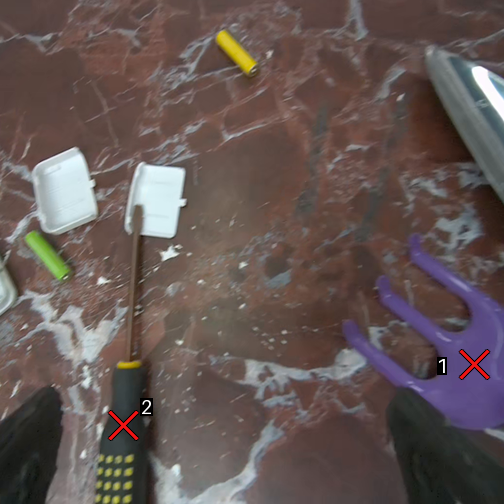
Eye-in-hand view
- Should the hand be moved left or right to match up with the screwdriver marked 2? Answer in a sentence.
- To bring the tool in line with the screwdriver marked 2, nudge it left.
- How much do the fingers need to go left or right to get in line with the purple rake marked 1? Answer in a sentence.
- Centering the tool tip on the purple rake marked 1 calls for a sideways translation of 0.140 m to the right.
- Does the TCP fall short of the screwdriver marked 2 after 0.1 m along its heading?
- no
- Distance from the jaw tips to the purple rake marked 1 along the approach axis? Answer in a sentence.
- The fingertips would draw level with the purple rake marked 1 after a forward move of 0.063 m.
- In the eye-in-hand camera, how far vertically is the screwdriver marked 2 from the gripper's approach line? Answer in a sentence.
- The up/down move of the end effector in its own frame that lines it up with the screwdriver marked 2 is 0.098 m down.
